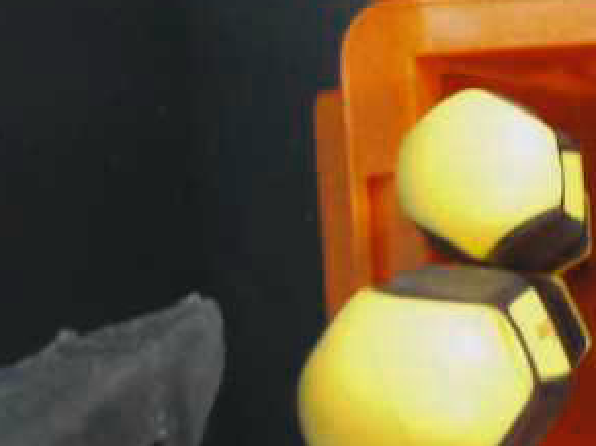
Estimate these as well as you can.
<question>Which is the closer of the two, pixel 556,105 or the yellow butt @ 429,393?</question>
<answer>the yellow butt @ 429,393</answer>
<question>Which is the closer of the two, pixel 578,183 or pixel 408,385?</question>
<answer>pixel 408,385</answer>
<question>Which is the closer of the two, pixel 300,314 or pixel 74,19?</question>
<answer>pixel 74,19</answer>
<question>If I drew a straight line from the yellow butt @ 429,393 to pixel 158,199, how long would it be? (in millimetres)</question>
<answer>about 271 mm</answer>
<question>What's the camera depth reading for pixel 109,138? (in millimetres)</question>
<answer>about 397 mm</answer>
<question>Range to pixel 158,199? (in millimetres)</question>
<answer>about 414 mm</answer>
